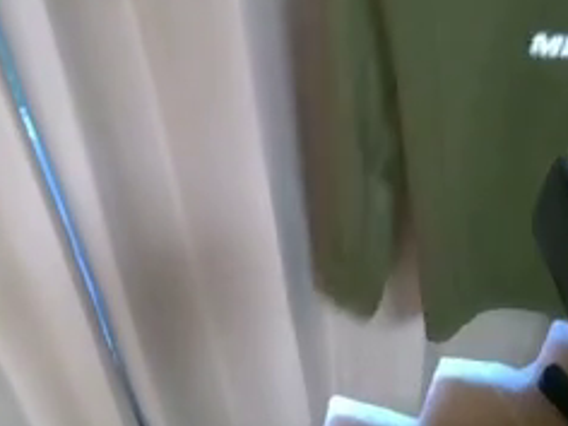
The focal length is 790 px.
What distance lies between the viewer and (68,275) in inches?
27.25

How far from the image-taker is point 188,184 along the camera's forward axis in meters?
0.707

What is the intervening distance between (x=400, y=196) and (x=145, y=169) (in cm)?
23.4

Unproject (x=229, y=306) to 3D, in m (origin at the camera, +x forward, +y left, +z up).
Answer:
(0.844, 0.061, -0.101)

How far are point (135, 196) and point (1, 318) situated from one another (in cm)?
17.9

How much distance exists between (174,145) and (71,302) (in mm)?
180

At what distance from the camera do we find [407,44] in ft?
1.498

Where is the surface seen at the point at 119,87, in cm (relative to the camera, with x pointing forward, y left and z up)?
(60.6, 13.1, 9.8)

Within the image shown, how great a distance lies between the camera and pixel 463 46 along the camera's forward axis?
1.471 ft

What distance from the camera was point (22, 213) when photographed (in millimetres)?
640

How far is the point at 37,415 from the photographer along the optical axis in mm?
822

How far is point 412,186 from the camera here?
0.533 m

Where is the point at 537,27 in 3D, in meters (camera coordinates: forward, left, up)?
(0.429, -0.131, 0.097)

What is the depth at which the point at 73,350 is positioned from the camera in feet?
2.492

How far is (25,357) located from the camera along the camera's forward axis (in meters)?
0.751

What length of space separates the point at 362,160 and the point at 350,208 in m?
0.045
